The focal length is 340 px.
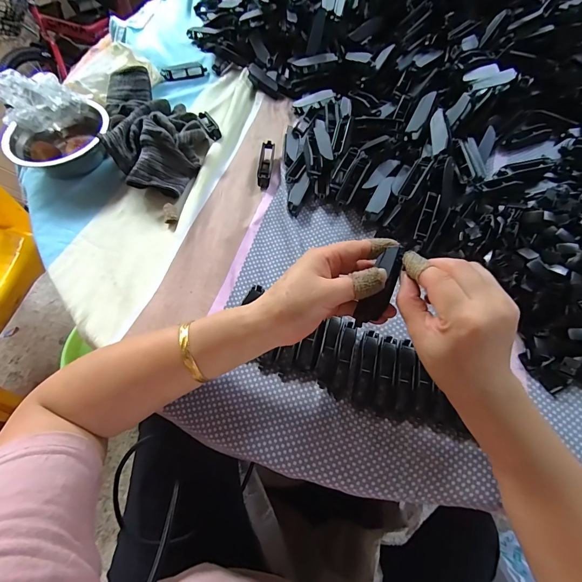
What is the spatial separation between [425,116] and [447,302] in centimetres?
32.1

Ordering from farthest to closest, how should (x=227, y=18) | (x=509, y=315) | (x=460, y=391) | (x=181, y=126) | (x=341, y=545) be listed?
1. (x=227, y=18)
2. (x=341, y=545)
3. (x=181, y=126)
4. (x=460, y=391)
5. (x=509, y=315)

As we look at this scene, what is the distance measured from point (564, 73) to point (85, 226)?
0.70 metres

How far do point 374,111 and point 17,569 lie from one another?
1.817ft

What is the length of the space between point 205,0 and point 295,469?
2.948 ft

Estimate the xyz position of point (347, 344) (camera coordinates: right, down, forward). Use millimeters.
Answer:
(58, 54, 343)

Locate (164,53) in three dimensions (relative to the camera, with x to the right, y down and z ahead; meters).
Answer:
(-0.234, -0.438, 0.619)

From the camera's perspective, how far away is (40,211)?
458mm

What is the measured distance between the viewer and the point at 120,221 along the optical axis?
1.434 feet

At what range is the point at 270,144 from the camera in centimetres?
47.9

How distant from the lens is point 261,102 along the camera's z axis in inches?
21.57

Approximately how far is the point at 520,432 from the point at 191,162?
46.1 centimetres

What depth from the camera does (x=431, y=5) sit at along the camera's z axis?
0.50 metres

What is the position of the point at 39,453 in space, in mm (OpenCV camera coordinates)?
(-179, 116, 239)

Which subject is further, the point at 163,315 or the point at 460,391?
the point at 163,315

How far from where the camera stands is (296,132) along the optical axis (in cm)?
48.6

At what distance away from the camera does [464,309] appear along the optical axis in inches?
8.69

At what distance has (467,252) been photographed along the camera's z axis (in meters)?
0.37

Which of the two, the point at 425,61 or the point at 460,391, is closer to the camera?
the point at 460,391

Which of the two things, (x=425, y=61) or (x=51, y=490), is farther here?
(x=425, y=61)

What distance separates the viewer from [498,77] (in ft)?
1.48

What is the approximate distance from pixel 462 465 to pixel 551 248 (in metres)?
0.24

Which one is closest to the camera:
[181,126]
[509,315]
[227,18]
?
[509,315]
